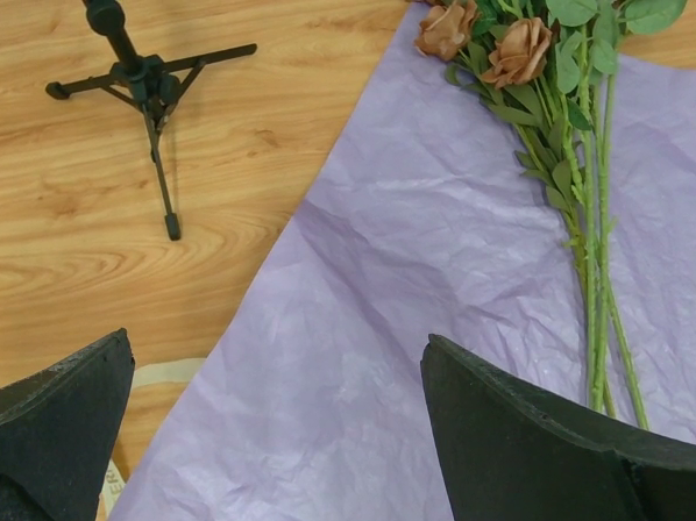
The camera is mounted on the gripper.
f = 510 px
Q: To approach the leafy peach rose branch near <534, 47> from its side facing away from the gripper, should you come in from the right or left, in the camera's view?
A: Right.
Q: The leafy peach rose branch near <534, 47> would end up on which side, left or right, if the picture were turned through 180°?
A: Left.
